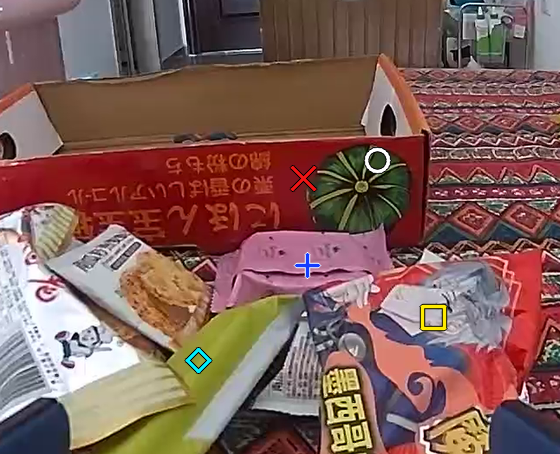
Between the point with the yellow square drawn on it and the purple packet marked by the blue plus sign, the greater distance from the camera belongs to the purple packet marked by the blue plus sign.
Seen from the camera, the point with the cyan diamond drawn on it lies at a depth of 236 mm.
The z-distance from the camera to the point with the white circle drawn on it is 345 mm.
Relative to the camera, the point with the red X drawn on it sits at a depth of 352 mm.
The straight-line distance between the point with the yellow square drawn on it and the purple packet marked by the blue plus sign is 109 mm.
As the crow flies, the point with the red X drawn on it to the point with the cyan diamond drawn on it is 145 mm.
